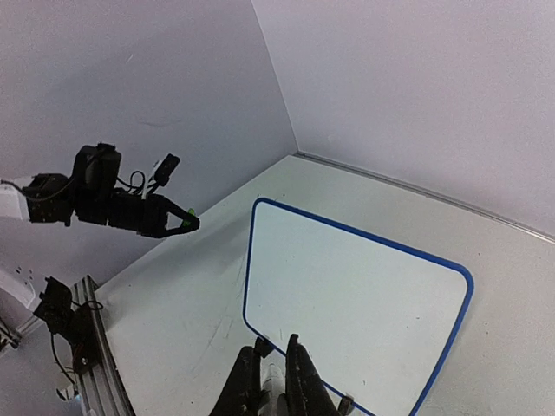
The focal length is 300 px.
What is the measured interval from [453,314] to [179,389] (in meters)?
0.413

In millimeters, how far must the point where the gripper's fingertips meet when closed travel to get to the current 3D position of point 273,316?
328

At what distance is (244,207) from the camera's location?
78.3 centimetres

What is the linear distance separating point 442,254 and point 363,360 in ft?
0.921

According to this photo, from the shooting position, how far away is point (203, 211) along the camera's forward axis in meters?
0.848

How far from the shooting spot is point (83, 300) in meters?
0.627

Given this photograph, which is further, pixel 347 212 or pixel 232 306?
pixel 347 212

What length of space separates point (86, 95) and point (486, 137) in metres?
0.840

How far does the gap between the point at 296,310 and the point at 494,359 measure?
0.967 ft

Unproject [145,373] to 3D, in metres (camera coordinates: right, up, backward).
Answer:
(-0.225, -0.295, -0.446)

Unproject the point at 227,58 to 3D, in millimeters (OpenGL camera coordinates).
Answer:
(-118, 410, -738)

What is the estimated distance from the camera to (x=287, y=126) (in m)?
0.935

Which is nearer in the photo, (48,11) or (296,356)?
(296,356)

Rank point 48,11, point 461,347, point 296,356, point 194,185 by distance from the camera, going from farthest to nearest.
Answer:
point 194,185
point 48,11
point 461,347
point 296,356

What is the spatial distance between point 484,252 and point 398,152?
31.4cm

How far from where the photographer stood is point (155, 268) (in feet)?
2.258

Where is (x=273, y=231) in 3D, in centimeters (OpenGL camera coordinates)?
(0.3, -3.0, -39.4)

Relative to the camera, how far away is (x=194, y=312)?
54.1cm

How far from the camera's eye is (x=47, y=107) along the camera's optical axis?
0.511 meters

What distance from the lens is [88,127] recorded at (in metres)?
0.586

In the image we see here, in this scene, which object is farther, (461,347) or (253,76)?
(253,76)

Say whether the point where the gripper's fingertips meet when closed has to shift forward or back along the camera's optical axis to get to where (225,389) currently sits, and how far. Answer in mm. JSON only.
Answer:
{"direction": "back", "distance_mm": 26}

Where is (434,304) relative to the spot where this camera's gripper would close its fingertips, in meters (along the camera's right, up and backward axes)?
(0.147, -0.036, -0.141)

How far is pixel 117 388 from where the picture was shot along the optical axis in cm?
42.2

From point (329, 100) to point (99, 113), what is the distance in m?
0.575

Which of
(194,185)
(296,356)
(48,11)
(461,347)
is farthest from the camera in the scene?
(194,185)

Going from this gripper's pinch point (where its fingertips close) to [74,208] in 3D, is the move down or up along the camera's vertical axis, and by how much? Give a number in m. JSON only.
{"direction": "up", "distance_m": 0.052}
